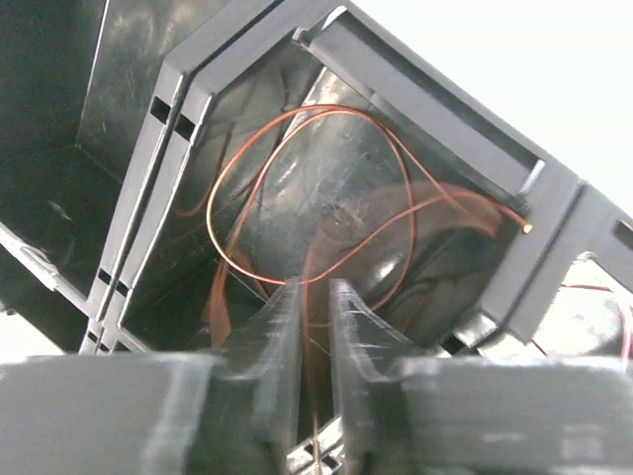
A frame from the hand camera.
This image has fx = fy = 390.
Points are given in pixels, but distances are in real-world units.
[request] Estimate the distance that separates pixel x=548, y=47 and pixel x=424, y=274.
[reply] 10.8 cm
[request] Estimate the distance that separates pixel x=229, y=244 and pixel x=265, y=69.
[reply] 13.1 cm
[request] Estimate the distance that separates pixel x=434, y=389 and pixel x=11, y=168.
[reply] 26.3 cm
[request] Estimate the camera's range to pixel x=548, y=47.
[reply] 14.5 cm
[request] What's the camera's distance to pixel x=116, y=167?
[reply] 25.3 cm
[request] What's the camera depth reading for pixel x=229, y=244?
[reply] 24.3 cm
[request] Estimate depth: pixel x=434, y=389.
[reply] 4.3 cm
